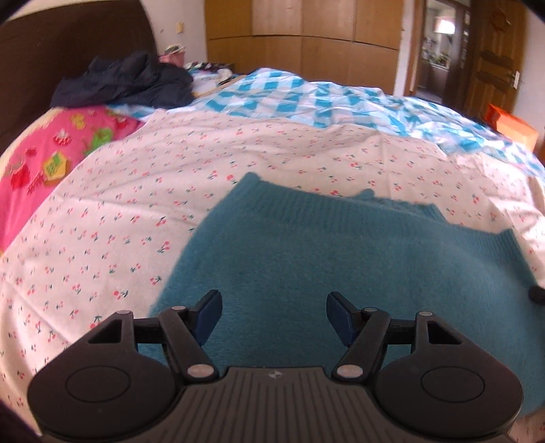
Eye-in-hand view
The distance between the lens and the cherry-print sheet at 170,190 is 33.4 centimeters.
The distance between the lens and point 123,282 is 22.5 centimeters.
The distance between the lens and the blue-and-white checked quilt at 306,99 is 68.7 centimeters.
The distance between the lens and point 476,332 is 16.2 centimeters.
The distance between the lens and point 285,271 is 21.4 centimeters.
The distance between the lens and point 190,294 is 18.6 centimeters.
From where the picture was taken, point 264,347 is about 17.4 centimeters away.
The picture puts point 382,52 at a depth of 148.5 centimeters.
